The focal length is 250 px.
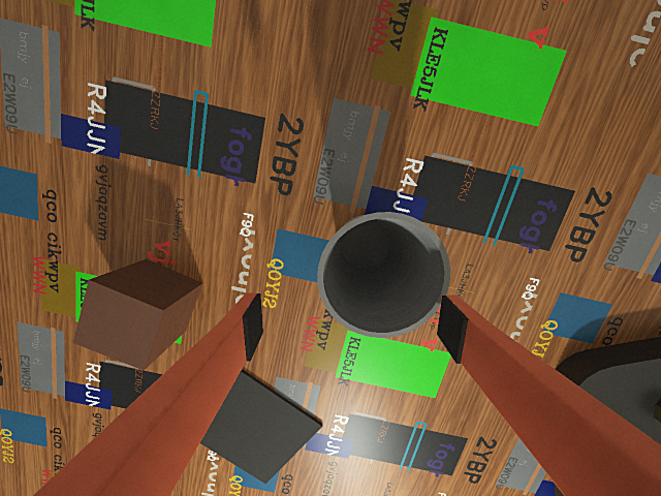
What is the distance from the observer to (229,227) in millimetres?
215

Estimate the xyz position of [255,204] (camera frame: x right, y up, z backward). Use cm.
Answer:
(-6.2, 3.6, -21.0)

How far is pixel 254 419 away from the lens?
0.254 meters

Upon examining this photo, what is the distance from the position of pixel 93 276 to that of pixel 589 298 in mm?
439

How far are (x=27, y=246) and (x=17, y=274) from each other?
31 mm

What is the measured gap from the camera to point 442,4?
0.176 meters

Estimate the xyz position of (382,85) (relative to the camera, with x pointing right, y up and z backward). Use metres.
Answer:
(0.039, 0.121, -0.188)

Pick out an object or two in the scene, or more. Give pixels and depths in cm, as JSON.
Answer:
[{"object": "cube", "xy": [136, 312], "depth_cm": 17.6}, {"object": "tile", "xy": [258, 428], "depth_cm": 25.7}, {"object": "cup", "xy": [383, 274], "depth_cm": 19.5}]

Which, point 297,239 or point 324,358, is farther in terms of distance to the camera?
point 324,358

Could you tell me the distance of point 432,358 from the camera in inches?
9.36

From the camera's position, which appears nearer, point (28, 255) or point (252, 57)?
point (252, 57)

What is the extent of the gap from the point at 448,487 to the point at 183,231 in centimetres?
37.4

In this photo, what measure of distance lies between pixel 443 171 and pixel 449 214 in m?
0.035

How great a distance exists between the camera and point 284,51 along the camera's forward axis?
185 millimetres

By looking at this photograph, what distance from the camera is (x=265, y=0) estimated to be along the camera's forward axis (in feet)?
0.585

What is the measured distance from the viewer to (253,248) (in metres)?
0.219

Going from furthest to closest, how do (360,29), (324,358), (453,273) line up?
(324,358) > (453,273) > (360,29)

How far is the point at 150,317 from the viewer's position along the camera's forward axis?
0.580 ft
